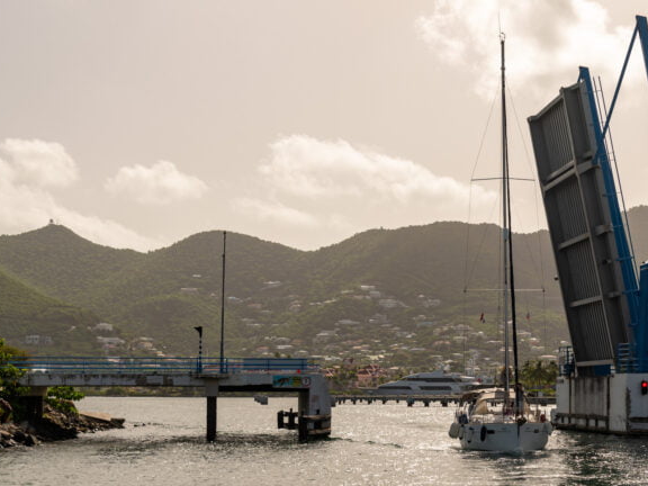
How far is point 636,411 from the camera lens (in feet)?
174

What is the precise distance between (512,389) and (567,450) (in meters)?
4.02

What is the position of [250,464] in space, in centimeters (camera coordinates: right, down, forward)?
(-308, 925, 4457)

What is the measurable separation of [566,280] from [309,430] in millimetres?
16200

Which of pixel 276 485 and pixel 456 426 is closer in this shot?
pixel 276 485

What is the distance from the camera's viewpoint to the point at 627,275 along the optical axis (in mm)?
52937

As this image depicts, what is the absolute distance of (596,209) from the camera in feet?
175

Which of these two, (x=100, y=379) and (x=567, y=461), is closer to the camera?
(x=567, y=461)

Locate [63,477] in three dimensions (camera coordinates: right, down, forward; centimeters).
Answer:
(-954, 860, 3933)

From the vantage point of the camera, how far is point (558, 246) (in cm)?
5777

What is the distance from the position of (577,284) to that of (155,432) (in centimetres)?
3012

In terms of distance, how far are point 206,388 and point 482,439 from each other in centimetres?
1645

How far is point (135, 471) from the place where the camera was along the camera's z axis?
136 ft

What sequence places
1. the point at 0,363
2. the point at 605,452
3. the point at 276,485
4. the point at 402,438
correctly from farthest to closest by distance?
the point at 402,438
the point at 0,363
the point at 605,452
the point at 276,485

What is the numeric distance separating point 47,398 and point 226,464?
73.0ft

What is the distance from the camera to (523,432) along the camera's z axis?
4461 centimetres

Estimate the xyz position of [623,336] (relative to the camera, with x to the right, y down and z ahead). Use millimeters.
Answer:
(15796, 4951, 55481)

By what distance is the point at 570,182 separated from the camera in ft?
181

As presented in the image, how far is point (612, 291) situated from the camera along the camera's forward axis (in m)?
54.3

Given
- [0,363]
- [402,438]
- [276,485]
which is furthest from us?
[402,438]

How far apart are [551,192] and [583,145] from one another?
4776mm

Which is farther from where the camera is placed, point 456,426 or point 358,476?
point 456,426

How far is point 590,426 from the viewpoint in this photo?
5929 centimetres
